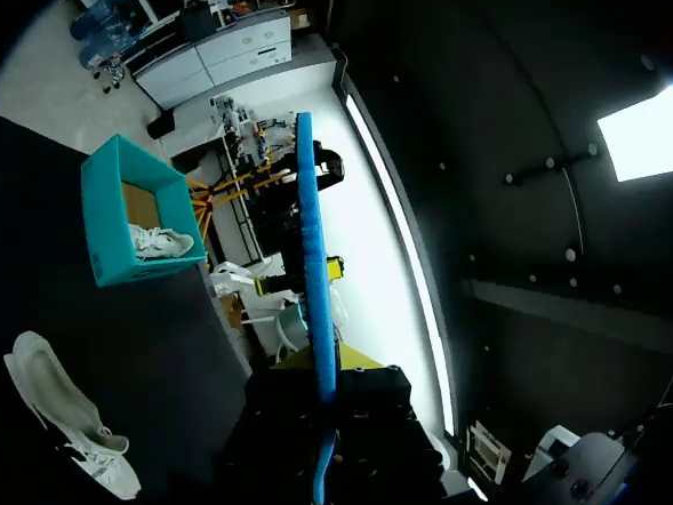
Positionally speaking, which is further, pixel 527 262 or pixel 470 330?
pixel 470 330

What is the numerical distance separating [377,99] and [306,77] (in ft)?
3.645

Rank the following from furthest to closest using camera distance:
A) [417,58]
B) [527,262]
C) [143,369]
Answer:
[417,58] → [527,262] → [143,369]

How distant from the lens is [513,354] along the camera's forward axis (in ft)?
8.300

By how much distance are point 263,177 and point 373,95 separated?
2.037 m

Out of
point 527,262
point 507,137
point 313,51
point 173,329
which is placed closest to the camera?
point 173,329

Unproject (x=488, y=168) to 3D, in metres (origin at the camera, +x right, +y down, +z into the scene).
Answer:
(1.663, -0.908, 2.138)

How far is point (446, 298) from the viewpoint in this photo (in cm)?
313.7

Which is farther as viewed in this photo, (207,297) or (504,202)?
(504,202)

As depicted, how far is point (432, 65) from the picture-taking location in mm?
2092

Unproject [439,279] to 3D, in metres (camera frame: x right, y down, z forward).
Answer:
(1.425, 0.371, 3.120)

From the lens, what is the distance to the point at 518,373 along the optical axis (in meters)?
2.434

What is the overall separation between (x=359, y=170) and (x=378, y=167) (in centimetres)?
42.3

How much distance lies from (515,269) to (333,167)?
2350 mm

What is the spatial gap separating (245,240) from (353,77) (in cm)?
291.0

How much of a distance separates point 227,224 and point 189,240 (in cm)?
269.8

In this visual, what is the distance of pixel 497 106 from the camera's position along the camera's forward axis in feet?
5.236

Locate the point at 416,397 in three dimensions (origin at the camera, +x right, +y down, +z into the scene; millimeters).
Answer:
(1427, 2542, 3541)

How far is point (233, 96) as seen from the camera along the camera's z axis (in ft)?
8.560

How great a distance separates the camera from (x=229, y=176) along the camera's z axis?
2798mm

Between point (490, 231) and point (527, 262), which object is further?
point (490, 231)

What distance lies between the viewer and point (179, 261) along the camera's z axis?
0.499 metres

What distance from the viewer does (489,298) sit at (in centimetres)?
244.9
